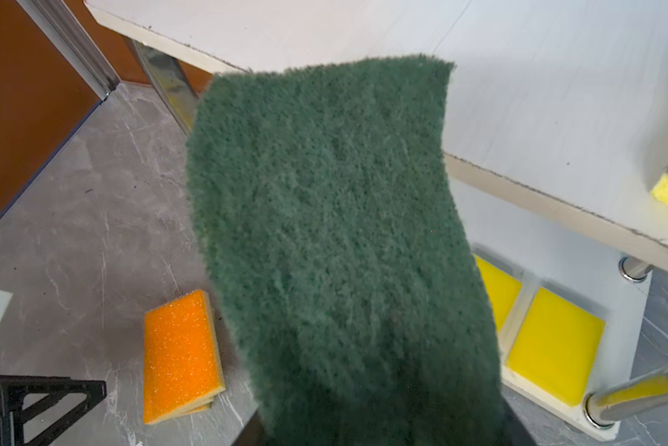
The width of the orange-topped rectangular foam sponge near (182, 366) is 8 cm.
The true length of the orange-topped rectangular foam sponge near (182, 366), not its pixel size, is 12 cm.
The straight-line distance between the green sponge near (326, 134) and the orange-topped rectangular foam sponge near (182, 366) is 44 cm.
